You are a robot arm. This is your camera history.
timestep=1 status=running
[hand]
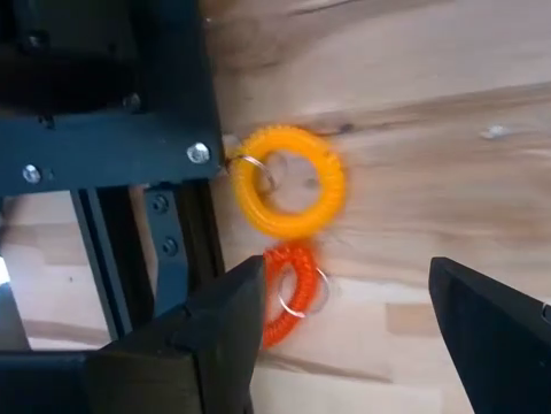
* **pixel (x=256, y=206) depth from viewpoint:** 0.173 m
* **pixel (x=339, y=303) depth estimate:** 0.175 m
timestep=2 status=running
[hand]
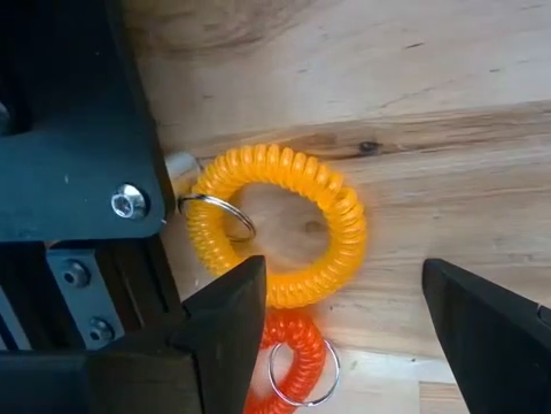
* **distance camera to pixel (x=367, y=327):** 0.113 m
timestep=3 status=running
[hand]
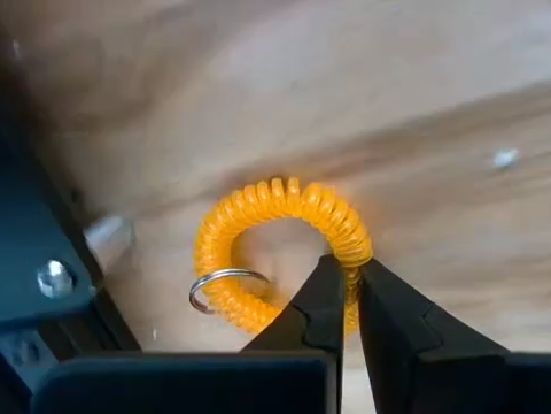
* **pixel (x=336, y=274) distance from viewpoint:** 0.088 m
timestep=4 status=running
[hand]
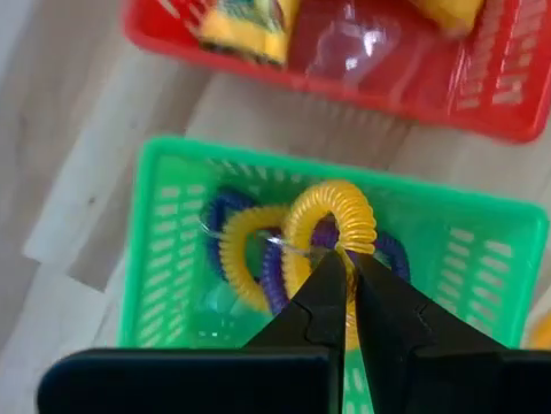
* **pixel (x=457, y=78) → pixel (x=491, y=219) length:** 0.075 m
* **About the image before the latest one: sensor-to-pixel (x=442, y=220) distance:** 0.091 m
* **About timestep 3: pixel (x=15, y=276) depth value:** 0.111 m
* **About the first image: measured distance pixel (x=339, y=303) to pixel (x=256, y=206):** 0.060 m
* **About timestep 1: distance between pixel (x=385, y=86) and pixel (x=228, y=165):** 0.077 m
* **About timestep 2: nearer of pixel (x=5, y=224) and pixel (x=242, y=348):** Pixel (x=242, y=348)
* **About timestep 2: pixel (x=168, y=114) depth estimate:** 0.107 m
